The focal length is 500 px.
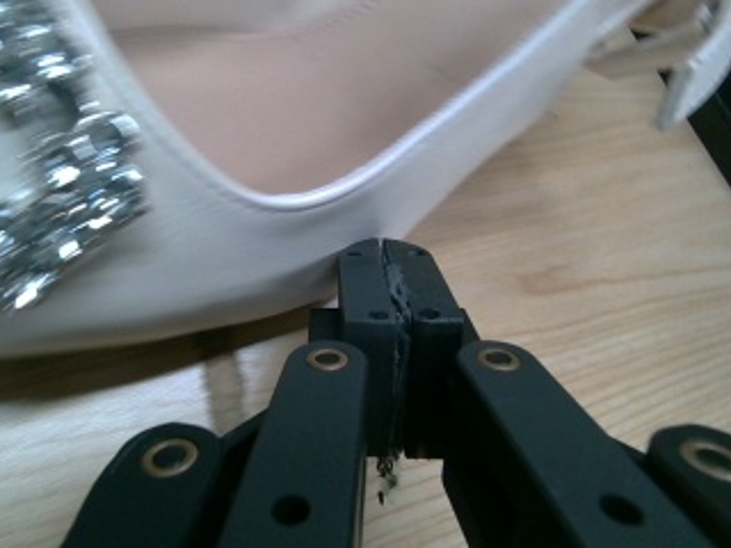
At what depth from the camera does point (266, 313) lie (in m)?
0.096

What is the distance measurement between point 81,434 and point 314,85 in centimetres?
10.6

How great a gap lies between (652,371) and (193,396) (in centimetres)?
13.2

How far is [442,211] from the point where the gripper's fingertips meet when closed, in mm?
42

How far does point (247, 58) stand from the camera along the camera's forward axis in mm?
135

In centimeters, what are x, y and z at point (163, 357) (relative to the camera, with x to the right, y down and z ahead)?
(-4.1, 1.7, 9.8)

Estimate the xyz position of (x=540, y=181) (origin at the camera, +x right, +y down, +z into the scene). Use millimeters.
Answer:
(57, -30, 165)

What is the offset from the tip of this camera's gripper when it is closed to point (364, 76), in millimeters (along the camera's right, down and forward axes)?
(-3, -61, 37)

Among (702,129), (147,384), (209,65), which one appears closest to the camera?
(147,384)

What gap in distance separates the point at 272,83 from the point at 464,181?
63 millimetres

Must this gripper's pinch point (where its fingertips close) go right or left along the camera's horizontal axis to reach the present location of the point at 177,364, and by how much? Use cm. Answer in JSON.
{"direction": "left", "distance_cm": 4.1}

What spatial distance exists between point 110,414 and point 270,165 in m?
0.069

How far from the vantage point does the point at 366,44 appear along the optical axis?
0.501ft

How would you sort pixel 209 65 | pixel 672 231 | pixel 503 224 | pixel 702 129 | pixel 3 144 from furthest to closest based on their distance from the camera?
1. pixel 702 129
2. pixel 672 231
3. pixel 503 224
4. pixel 209 65
5. pixel 3 144

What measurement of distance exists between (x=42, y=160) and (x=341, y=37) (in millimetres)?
110

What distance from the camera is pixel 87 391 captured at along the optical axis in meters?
0.090

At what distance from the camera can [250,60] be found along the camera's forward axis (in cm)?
13.6

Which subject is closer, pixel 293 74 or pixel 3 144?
pixel 3 144

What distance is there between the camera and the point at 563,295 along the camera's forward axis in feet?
0.491

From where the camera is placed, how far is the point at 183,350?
0.100m

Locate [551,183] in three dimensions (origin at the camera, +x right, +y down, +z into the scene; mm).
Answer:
(61, -30, 168)

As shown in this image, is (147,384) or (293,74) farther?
(293,74)

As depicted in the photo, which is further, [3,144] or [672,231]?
[672,231]

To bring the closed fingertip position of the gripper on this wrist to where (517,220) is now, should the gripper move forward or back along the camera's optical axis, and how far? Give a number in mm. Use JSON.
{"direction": "forward", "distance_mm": 42}

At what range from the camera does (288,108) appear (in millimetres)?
135

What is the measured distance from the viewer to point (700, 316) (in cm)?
17.1
